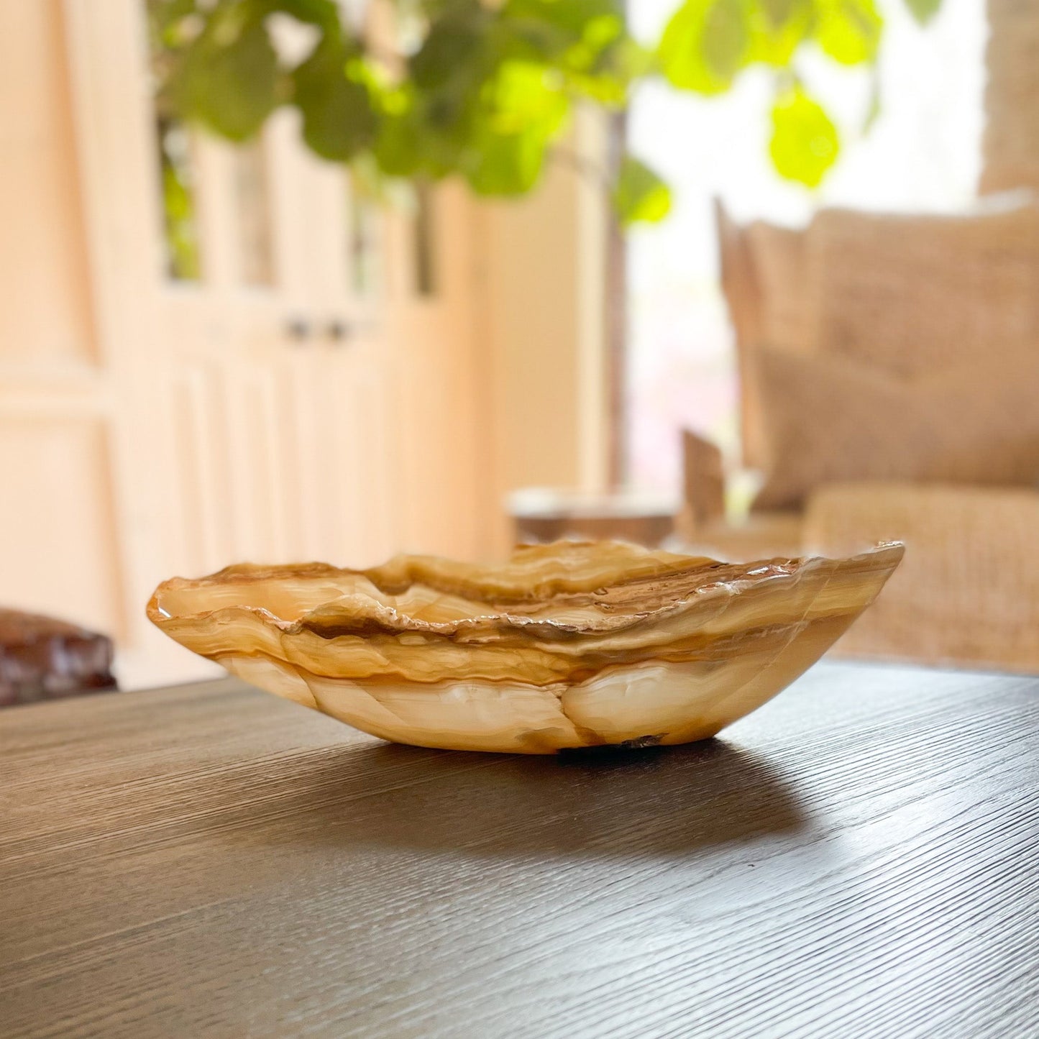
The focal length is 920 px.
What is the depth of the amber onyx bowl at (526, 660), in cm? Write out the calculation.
Opposite edges: (146, 604), (869, 604)
Actual span ≈ 30.9 cm
Span in pixels = 869 - 146 = 723 px
Depth = focal length * actual span / span in pixels = 920 * 30.9 / 723 = 39.3 cm
